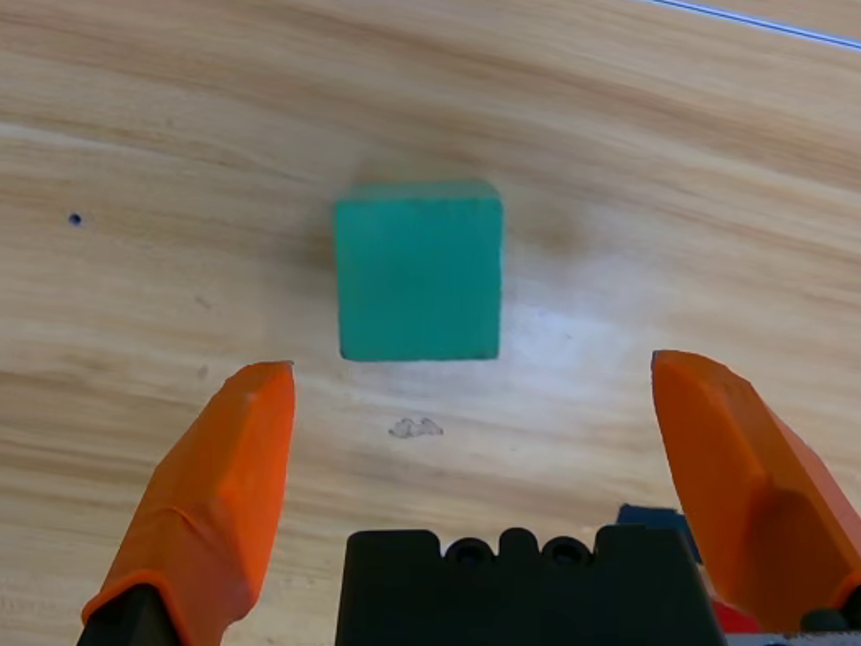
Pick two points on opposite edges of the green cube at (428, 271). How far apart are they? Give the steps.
Actual size ~ 3.9 cm
Endpoints: (337, 271), (501, 271)
Size in pixels = 501 - 337 = 164 px
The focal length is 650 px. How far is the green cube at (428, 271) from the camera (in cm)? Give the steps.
Depth = focal length * actual size / size in pixels = 650 * 3.9 / 164 = 15.5 cm
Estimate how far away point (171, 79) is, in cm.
17.8
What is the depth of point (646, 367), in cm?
20.9
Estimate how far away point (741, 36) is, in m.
0.17
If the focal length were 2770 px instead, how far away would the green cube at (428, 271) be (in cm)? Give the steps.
Depth = focal length * actual size / size in pixels = 2770 * 3.9 / 164 = 65.9 cm
